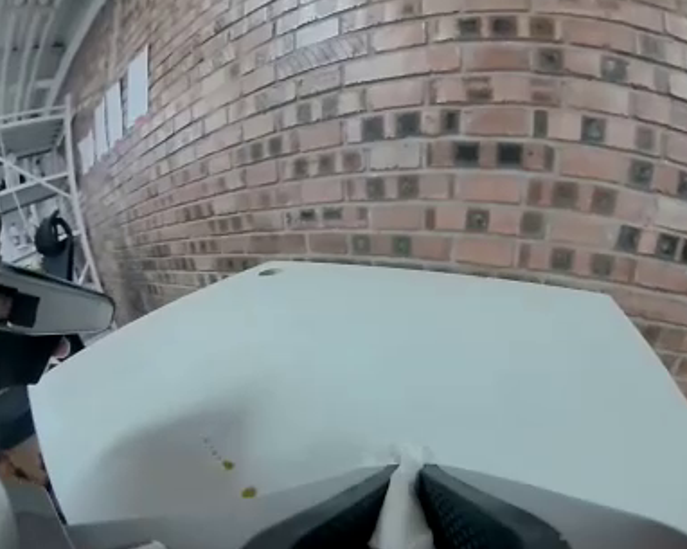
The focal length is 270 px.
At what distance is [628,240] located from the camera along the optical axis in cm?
32.0

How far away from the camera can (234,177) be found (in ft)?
2.544

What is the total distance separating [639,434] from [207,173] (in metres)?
1.061

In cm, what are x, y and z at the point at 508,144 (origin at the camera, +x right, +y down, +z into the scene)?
(27.1, -24.1, 41.0)

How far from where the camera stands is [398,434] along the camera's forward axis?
0.541ft

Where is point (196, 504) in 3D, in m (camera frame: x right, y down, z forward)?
(-0.103, 0.136, 0.130)

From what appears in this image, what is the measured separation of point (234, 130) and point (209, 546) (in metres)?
0.855

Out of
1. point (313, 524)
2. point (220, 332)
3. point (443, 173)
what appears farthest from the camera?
point (443, 173)

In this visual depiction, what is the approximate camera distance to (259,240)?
78.8 cm

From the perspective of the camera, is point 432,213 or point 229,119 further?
point 229,119

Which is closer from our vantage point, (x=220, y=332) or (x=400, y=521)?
(x=400, y=521)

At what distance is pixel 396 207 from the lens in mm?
555

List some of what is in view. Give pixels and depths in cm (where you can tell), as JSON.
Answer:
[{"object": "brick wall", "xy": [553, 94]}, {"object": "white tissue", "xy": [407, 531], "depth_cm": 7.0}]

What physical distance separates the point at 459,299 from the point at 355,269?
10.31 inches

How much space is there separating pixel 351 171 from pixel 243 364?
0.452m

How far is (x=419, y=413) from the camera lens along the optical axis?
18.2 centimetres

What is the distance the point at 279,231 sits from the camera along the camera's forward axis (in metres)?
0.740

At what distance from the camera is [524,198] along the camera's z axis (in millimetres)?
416
